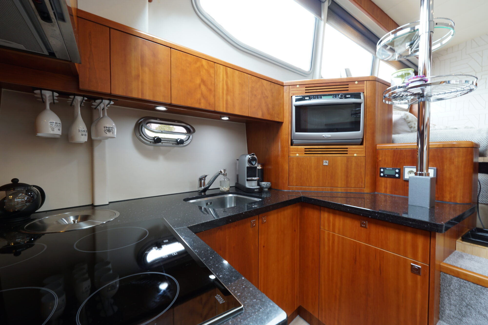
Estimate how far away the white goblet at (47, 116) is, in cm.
80.4
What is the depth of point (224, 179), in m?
1.420
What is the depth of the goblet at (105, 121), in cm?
93.5
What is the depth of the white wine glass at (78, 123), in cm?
88.1
